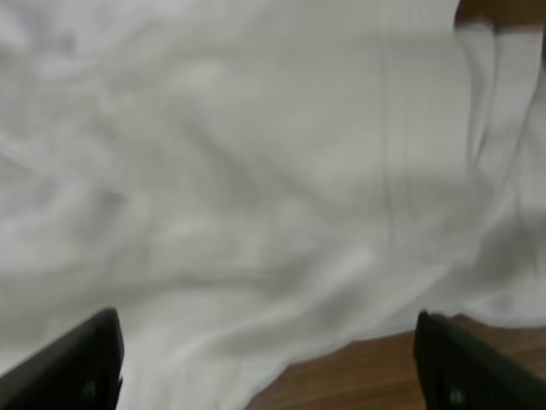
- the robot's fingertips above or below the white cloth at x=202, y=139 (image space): below
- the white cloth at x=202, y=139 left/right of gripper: left
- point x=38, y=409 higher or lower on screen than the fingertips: lower
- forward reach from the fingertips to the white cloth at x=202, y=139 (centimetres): 8
